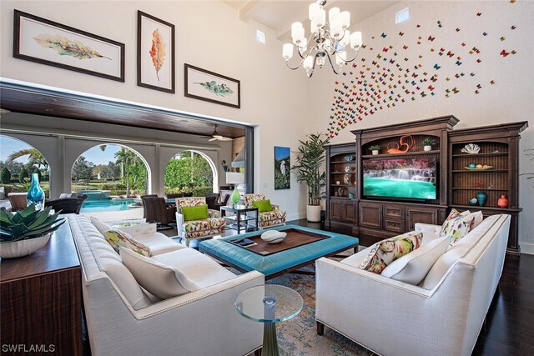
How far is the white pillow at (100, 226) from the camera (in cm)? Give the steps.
Edges: (90, 217), (108, 230)
Physical size ≈ 21.7 cm
Apparent size = √((108 - 90)² + (230 - 217)²) = 22 px
Focal length ≈ 240 px
Depth = focal length · physical size / apparent size = 240 · 21.7 / 22 = 236.7 cm
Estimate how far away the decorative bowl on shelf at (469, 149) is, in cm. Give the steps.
Edges: (460, 149), (480, 149)
Physical size ≈ 35.7 cm
Apparent size = 480 - 460 = 20 px
Depth = focal length · physical size / apparent size = 240 · 35.7 / 20 = 428.4 cm
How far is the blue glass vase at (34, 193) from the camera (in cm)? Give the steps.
Edges: (38, 173), (35, 209)
Physical size ≈ 30.8 cm
Apparent size = √((38 - 35)² + (209 - 173)²) = 36 px
Depth = focal length · physical size / apparent size = 240 · 30.8 / 36 = 205.3 cm
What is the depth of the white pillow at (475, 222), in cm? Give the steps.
Edges: (465, 210), (474, 228)
Physical size ≈ 21.0 cm
Apparent size = √((474 - 465)² + (228 - 210)²) = 20 px
Depth = focal length · physical size / apparent size = 240 · 21.0 / 20 = 252.0 cm
